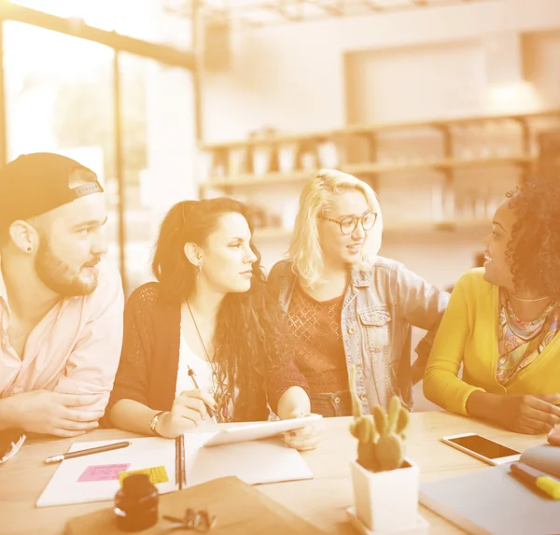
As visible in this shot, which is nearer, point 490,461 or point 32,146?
point 490,461

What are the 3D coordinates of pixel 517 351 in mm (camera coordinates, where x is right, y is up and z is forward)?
(555, -196, 1490)

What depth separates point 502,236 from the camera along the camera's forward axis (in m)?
1.50

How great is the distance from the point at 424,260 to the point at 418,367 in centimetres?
286

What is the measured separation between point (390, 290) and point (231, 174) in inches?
128

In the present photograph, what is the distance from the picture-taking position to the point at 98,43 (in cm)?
177

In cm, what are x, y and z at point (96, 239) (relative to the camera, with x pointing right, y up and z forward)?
(-39, 6, 137)

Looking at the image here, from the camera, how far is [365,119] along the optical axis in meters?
4.71

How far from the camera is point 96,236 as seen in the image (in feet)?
4.50

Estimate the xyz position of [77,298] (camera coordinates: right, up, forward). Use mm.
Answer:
(-435, -66, 1375)

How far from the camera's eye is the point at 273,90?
486 centimetres

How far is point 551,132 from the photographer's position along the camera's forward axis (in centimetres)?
412

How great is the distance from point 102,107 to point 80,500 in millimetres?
3210

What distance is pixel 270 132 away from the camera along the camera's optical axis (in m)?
4.75

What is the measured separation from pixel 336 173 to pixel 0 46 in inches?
32.9

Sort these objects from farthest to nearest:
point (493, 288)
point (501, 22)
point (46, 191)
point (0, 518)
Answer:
point (501, 22), point (493, 288), point (46, 191), point (0, 518)

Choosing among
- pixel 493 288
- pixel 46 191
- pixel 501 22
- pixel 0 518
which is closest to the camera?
pixel 0 518

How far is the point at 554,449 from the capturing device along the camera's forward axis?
1112mm

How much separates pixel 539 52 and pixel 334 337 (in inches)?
137

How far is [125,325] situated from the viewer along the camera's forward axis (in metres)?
1.45

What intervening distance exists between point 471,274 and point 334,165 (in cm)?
306

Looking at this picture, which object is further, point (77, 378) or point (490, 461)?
point (77, 378)

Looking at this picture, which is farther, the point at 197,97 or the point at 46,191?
the point at 197,97
